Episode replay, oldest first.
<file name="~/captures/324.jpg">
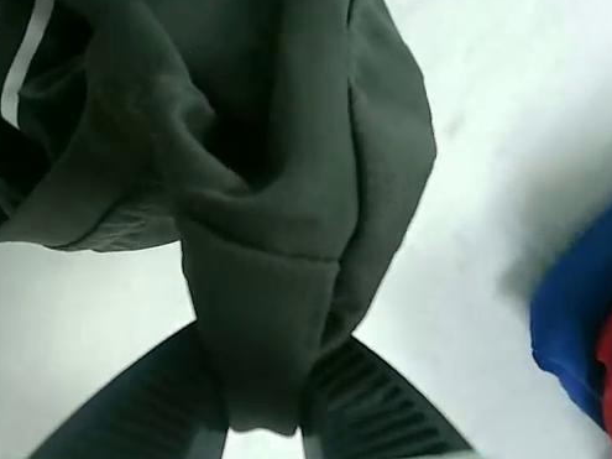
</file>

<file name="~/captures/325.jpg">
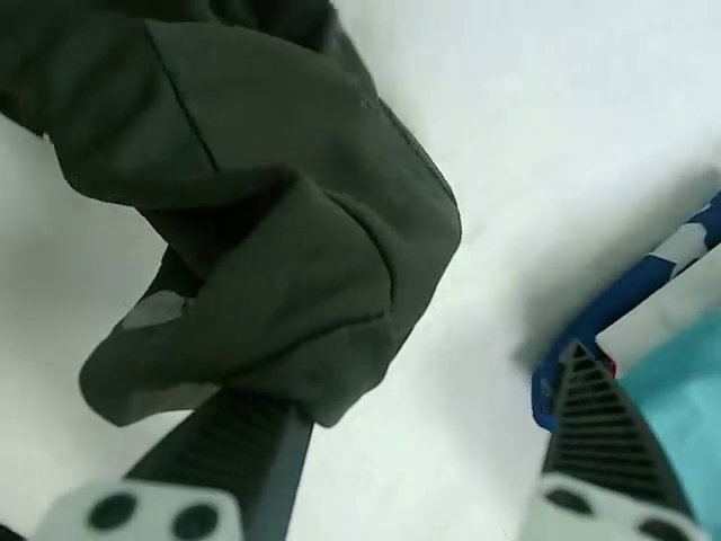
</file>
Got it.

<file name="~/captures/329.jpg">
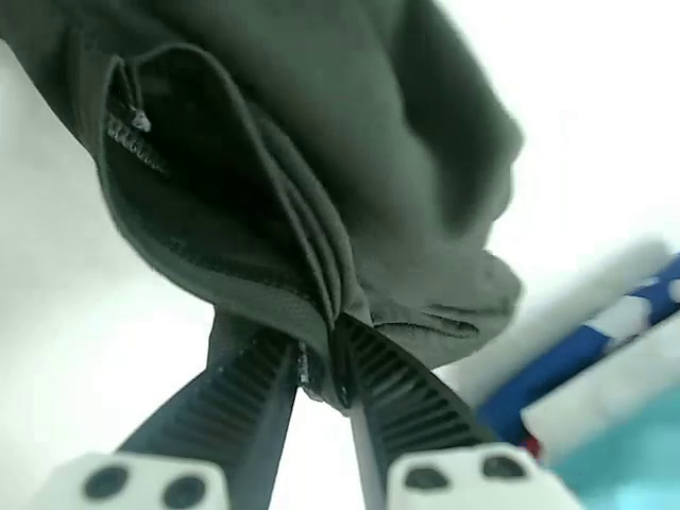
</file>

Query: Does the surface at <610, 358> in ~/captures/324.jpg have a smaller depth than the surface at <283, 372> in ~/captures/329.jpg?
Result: no
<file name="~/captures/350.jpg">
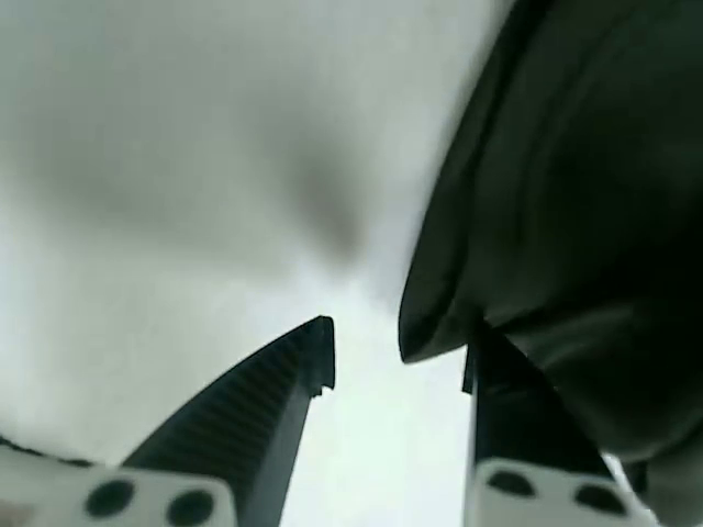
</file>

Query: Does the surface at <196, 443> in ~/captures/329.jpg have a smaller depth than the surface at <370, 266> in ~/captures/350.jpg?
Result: yes
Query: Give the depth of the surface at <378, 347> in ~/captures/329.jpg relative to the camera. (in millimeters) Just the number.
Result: 117
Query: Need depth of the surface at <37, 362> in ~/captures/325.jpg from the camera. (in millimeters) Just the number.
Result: 238
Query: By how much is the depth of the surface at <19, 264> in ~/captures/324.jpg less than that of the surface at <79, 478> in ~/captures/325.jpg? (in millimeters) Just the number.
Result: 58
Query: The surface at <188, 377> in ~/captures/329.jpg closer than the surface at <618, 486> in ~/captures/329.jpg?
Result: no
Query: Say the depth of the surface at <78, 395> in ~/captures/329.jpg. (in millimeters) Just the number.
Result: 196
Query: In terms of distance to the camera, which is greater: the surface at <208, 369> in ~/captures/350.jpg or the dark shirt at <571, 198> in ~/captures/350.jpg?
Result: surface at <208, 369> in ~/captures/350.jpg
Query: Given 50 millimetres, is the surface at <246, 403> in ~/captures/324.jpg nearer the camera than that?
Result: no
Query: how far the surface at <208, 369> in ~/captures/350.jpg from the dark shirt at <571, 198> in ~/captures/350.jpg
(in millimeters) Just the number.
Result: 113
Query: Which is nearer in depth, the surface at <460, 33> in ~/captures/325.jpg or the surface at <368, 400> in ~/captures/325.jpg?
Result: surface at <460, 33> in ~/captures/325.jpg
